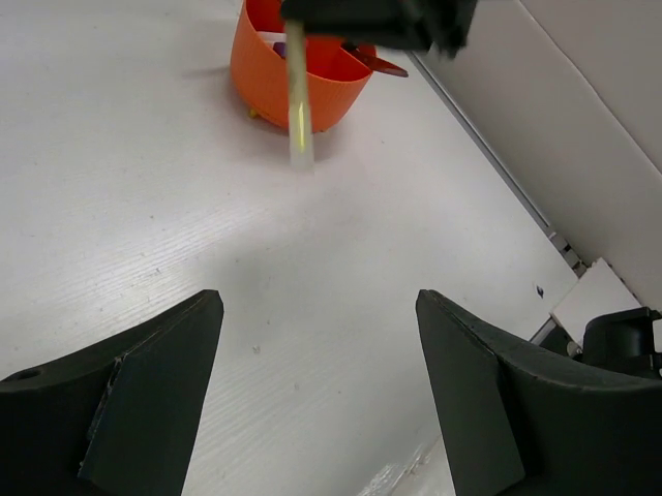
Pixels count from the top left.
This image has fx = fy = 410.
Is the point at <139, 135> at less than 90 cm from the camera? Yes or no? Yes
Compute the depth difference, the point at <128, 290> minus the point at <201, 335>. (in centimetres) 19.4
what is distance of the point at <31, 471> to the camera
(in centimetres) 6.0
what is distance of the point at <353, 223> to the camera
(in centimetres) 45.1
Less than 50 cm between the lens and the point at <46, 175>? Yes or no? Yes
Distance of the point at <246, 104> from the lens? (in centimetres) 46.4
For the log: distance between the point at <139, 135> and the point at <46, 175>? (in centimetres) 8.9
